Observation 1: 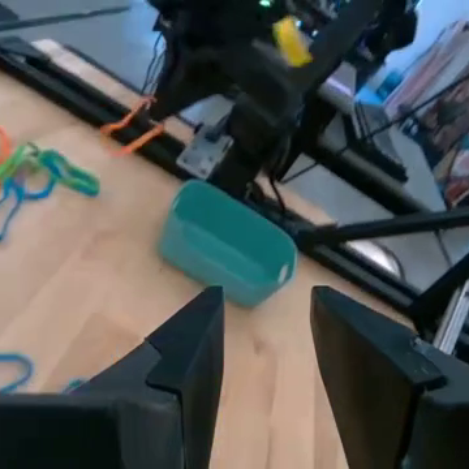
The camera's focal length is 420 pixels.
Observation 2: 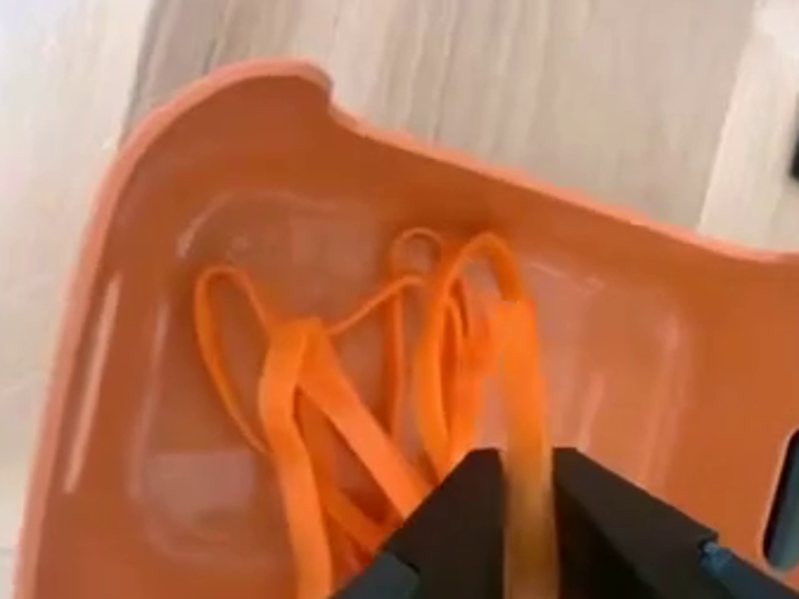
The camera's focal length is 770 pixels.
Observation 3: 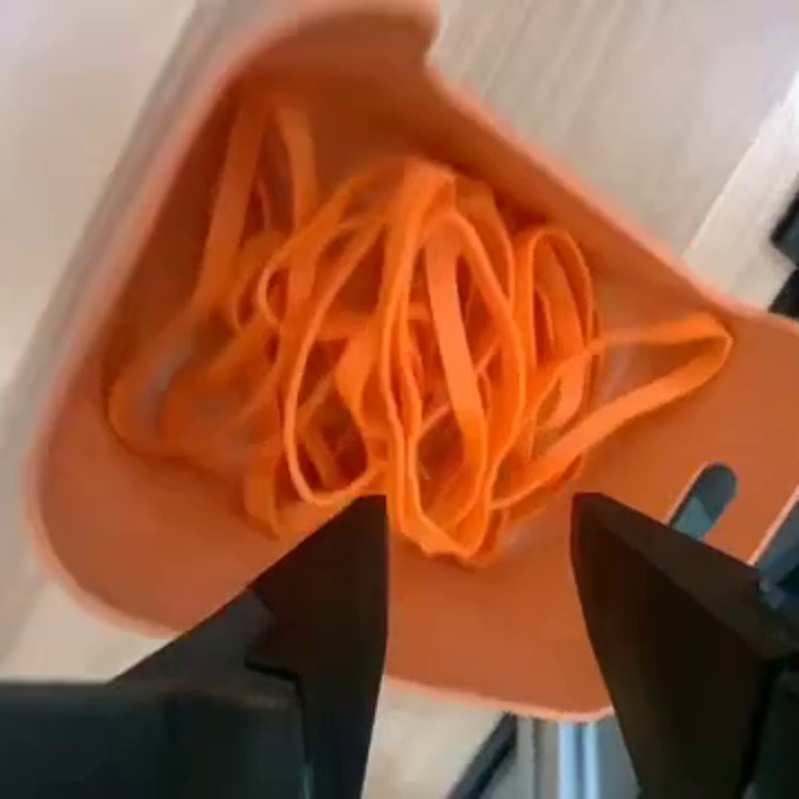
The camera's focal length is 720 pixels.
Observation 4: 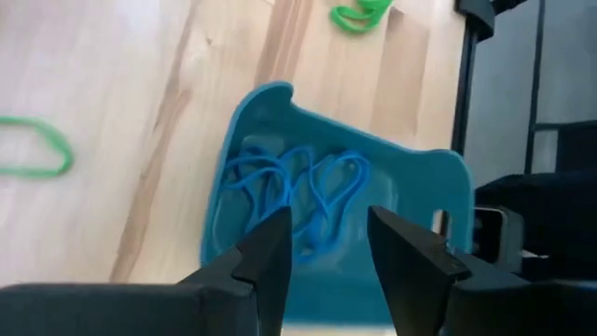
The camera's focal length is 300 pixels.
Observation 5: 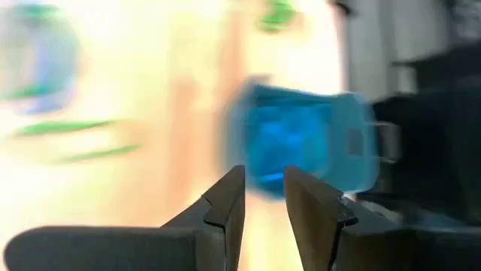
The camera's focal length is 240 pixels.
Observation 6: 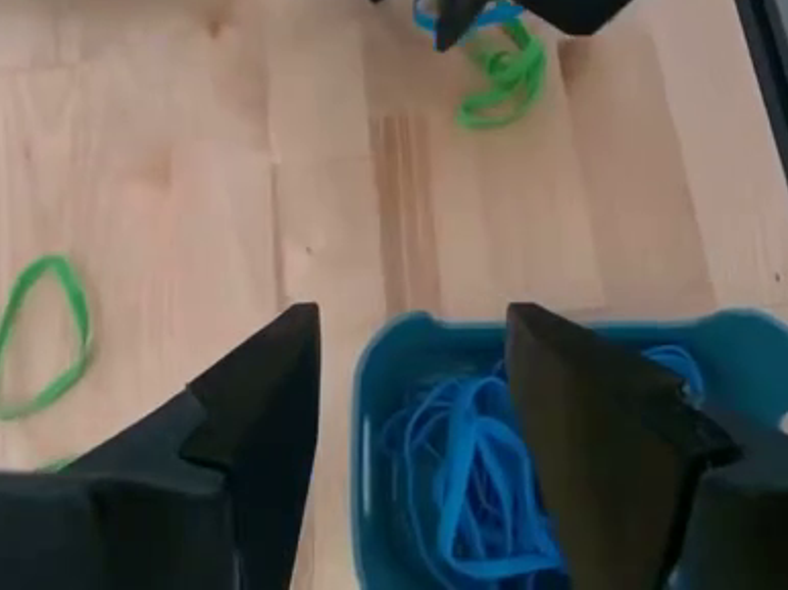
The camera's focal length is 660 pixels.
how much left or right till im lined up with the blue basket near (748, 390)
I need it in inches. 5.3 inches right
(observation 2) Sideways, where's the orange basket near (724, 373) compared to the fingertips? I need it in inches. 2.3 inches right
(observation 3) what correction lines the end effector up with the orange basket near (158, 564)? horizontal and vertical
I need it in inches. 2.2 inches left / 0.6 inches down
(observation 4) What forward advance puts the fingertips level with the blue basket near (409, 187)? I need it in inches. 4.1 inches
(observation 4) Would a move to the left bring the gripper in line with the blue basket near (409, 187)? No
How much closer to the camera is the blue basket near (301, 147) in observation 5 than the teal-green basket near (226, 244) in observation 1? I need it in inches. 10.9 inches
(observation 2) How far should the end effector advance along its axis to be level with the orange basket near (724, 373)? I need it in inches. 3.2 inches
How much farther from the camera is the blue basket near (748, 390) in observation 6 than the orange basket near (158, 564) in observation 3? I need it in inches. 4.5 inches
